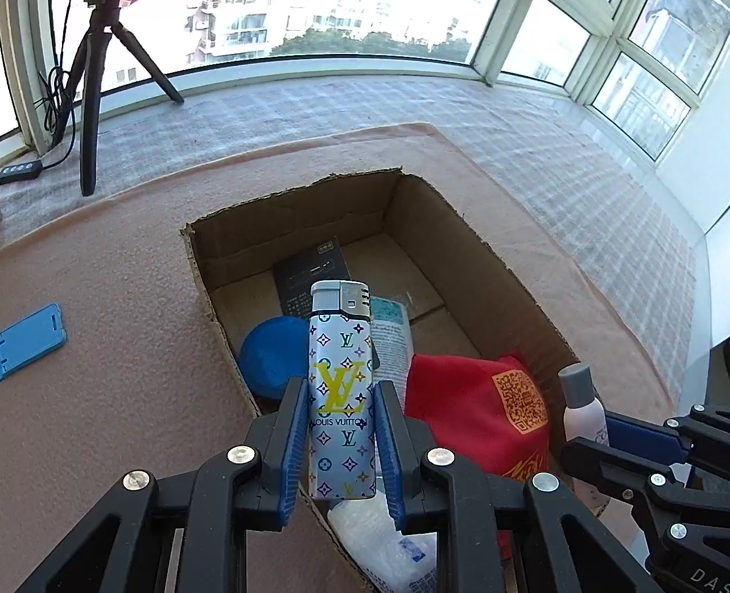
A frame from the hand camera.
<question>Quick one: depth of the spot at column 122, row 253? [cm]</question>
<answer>21.8 centimetres.</answer>
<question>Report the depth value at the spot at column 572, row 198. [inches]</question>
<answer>18.2 inches.</answer>
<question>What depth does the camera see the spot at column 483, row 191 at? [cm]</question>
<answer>38.0 centimetres.</answer>
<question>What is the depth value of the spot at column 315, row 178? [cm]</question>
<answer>31.5 centimetres.</answer>
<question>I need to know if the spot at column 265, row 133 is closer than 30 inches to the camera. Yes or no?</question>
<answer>Yes.</answer>
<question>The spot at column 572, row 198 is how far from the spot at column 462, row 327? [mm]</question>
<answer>372 millimetres.</answer>
